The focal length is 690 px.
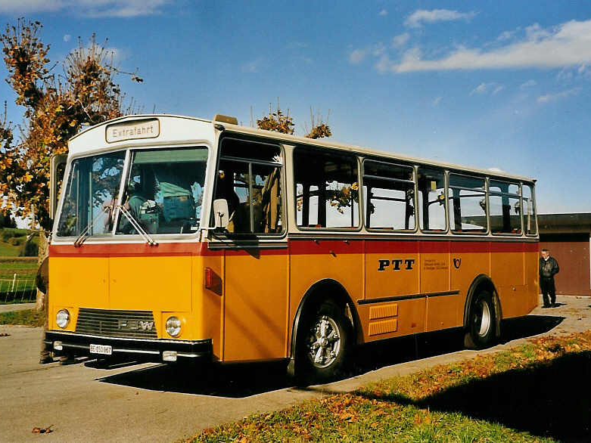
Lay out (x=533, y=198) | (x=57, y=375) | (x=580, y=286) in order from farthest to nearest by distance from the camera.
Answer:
(x=580, y=286) > (x=533, y=198) > (x=57, y=375)

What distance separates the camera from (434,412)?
6.85 meters

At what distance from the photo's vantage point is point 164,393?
8243 mm

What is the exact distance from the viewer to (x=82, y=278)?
8042 millimetres

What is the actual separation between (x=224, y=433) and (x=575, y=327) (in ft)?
39.4

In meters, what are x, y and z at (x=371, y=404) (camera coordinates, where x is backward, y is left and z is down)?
(-7.29, -0.81, 1.93)

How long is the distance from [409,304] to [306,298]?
8.62 ft

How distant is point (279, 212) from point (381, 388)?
2.44m

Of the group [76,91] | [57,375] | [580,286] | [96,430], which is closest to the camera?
[96,430]

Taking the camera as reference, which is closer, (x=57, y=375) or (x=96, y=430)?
(x=96, y=430)

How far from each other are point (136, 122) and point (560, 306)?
60.1 ft

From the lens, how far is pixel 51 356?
865cm

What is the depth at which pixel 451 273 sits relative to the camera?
11.8 meters

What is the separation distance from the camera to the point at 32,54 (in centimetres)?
1709

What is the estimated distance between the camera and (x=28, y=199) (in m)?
15.9

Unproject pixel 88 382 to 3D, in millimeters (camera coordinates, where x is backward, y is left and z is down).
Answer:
(-9085, 2732, 2126)

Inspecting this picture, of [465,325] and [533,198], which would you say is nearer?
[465,325]

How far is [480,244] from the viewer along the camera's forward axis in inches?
498

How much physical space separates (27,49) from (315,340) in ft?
40.4

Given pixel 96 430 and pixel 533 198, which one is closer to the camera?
pixel 96 430

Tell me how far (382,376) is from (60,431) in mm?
4577

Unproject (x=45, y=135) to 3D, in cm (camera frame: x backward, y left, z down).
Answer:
(-1615, 587, -202)

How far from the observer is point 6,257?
62957 mm
